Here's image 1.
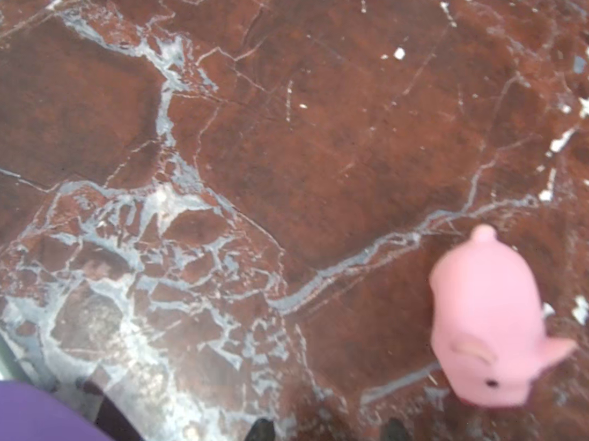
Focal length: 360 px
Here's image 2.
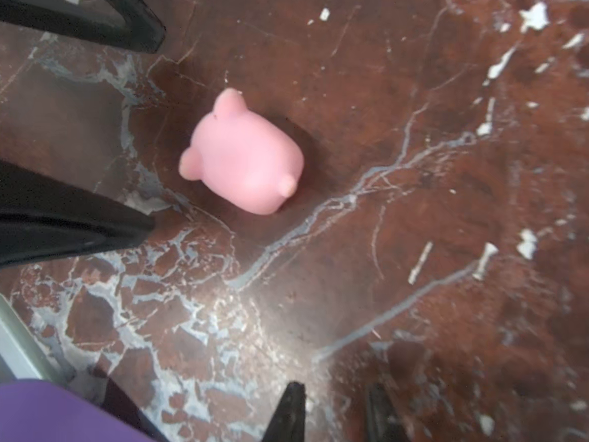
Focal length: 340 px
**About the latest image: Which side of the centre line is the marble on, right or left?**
Right

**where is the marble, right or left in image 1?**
Left

